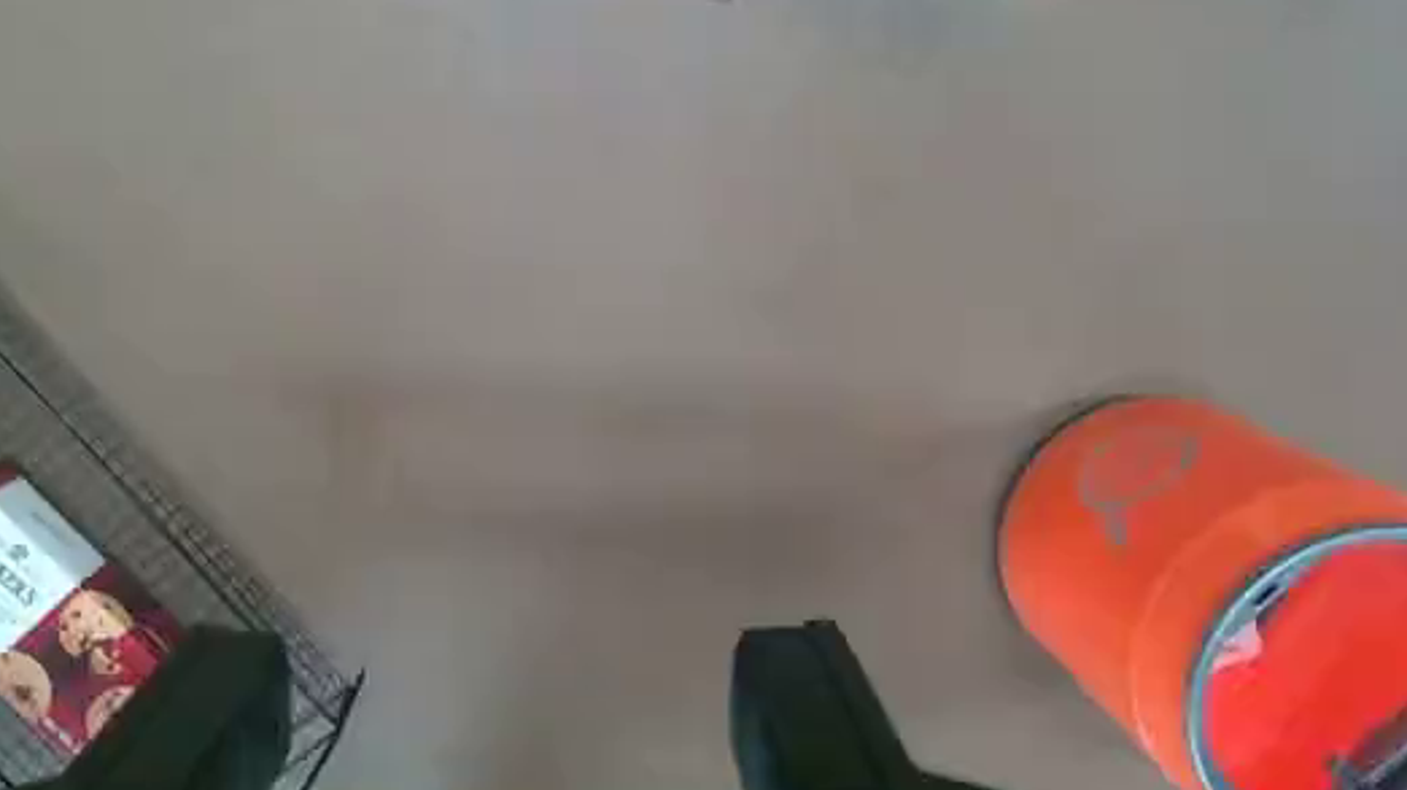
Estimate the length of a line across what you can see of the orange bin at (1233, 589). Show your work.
Physical size ≈ 16.7 cm
Edge pixels: (1175, 782), (1382, 486)
Apparent size = √((1382 - 1175)² + (782 - 486)²) = 361 px
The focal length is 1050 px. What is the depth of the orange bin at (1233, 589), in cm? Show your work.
Depth = focal length × physical size / apparent size = 1050 × 16.7 / 361 = 48.6 cm
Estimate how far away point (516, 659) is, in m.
0.673
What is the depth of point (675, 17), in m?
0.607
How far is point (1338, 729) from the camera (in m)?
0.500
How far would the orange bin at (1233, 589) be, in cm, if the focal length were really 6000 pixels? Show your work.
Depth = focal length × physical size / apparent size = 6000 × 16.7 / 361 = 277.6 cm
